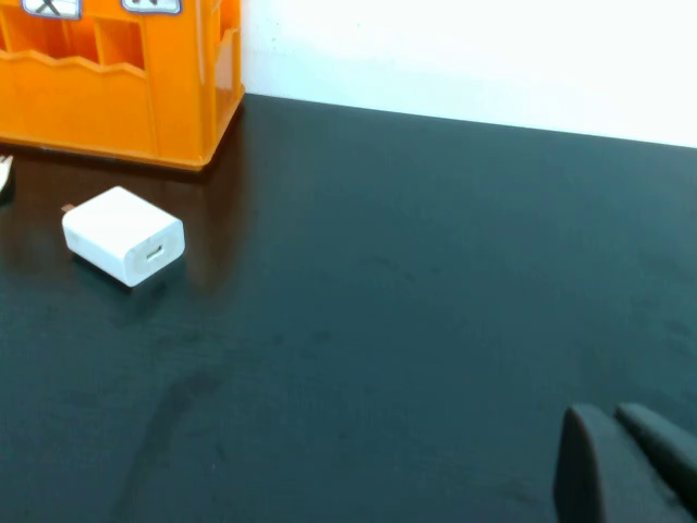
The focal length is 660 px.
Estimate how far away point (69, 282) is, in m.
0.395
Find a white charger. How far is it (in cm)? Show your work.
Location: (126, 236)
Edges: (78, 206), (169, 262)
Span in pixels = √((169 - 78)² + (262 - 206)²) = 107 px
Real span ≈ 6.3 cm
Distance from the camera = focal length · real span / span in pixels = 660 · 6.3 / 107 = 38.9 cm
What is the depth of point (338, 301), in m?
0.409
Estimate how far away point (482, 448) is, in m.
0.340
